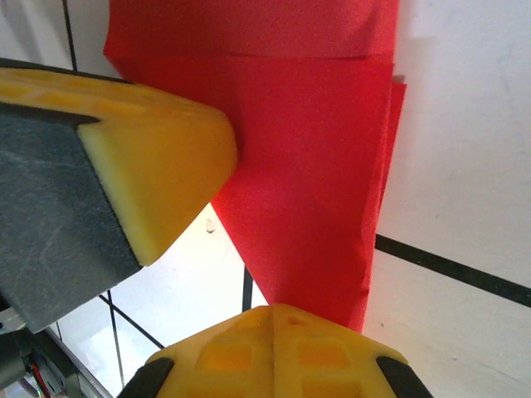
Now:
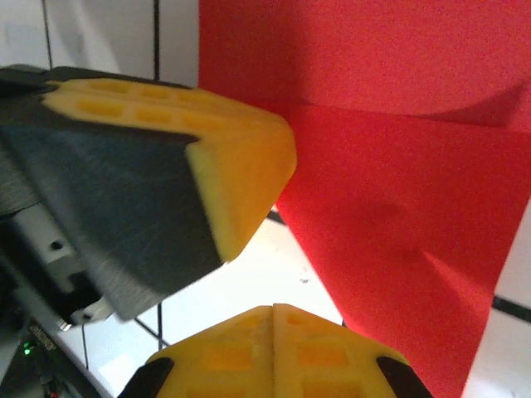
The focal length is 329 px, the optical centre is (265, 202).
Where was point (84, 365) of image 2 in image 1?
[58, 336]
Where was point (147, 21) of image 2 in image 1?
out of view
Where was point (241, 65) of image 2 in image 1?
[133, 14]
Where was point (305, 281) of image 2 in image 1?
[211, 231]
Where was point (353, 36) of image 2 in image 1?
out of view
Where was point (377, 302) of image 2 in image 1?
[267, 245]
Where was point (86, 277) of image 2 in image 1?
out of view
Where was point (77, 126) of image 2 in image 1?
out of view
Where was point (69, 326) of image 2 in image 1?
out of view
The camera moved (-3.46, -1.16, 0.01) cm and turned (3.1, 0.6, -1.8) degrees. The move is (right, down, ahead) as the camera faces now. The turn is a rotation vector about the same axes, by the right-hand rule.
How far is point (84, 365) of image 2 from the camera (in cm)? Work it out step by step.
In image 1: (58, 336)
Lens distortion: small
Without the rotation = (58, 336) rotated by (-3.1, -0.6, 1.8) degrees = (44, 351)
Shift in x = 44 - 84 = -40 px
Pixels from centre = 44 - 265 = -221 px
Depth = (focal length * move right - pixels from centre * move ahead) / shift = (329 * (-3.46) - (-221) * 0.01) / (-40) = (-1138.34 - (-2.21)) / (-40) = -1136.13 / (-40) = 28.4 cm
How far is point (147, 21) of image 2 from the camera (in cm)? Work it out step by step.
In image 1: out of view, so can't triangulate
Depth ~ 13.2 cm
